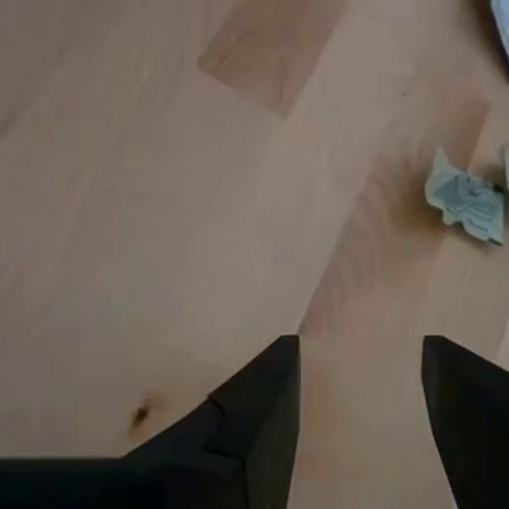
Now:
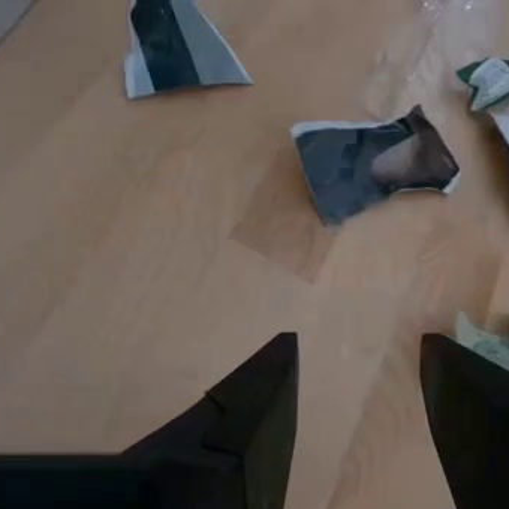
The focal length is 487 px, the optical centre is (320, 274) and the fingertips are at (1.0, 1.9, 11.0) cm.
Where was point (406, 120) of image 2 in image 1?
out of view
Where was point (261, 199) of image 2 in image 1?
[231, 29]
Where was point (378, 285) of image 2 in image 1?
[354, 123]
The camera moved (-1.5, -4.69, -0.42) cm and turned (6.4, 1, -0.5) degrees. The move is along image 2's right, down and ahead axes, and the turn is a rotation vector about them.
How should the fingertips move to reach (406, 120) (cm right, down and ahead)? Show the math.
Same point in image 1: out of view, so can't triangulate
Depth ≈ 25.8 cm
Right of the camera = (x - centre x) × depth / focal length = (406 - 320) × 25.8 / 487 = 4.6 cm
Down from the camera = (y - centre y) × depth / focal length = (120 - 274) × 25.8 / 487 = -8.2 cm
Offset = (right, down, depth) - fingertips = (4.6, -8.2, 25.8) - (1.0, 1.9, 11.0) = (3.6, -10.1, 14.8) cm
Between the fingers? no
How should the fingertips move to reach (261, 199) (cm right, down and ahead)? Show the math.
Same point in image 1: (231, 29)
Lens distortion: small
Corrected for the turn = (231, 29) rotated by (-6.4, -1, 0.5) degrees = (228, 92)
Shift in y = 92 - 199 = -107 px
Pixels from centre = 92 - 274 = -182 px
Depth = (focal length × move down - pixels from centre × move ahead) / shift = (487 × (-4.69) - (-182) × (-0.42)) / (-107) = (-2284.03 - 76.44) / (-107) = -2360.47 / (-107) = 22.1 cm
Right of the camera = (x - centre x) × depth / focal length = (261 - 320) × 22.1 / 487 = -2.7 cm
Down from the camera = (y - centre y) × depth / focal length = (199 - 274) × 22.1 / 487 = -3.4 cm
Offset = (right, down, depth) - fingertips = (-2.7, -3.4, 22.1) - (1.0, 1.9, 11.0) = (-3.7, -5.3, 11.1) cm
Between the fingers? no
